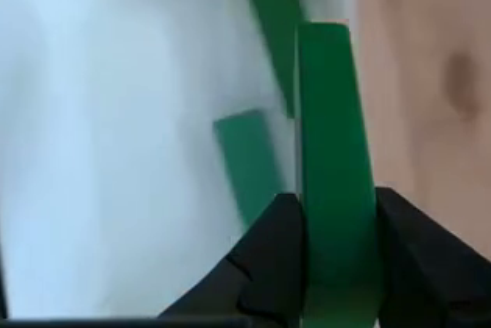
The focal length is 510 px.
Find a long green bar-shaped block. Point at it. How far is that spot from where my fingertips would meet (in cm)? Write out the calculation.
Where the fingertips would meet: at (332, 212), depth ≈ 10.9 cm
Long green bar-shaped block: at (345, 291), depth ≈ 8.3 cm
Ahead = object depth - fingertip depth = 8.3 - 10.9 = -2.6 cm
Right of the fingertips ≈ 0.0 cm
Down from the fingertips ≈ 0.9 cm
Distance = √(ahead² + right² + down²) = √((-2.6)² + 0.0² + 0.9²) = 2.8 cm
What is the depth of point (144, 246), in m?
0.26
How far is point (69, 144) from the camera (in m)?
0.26
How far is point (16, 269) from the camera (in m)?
0.20
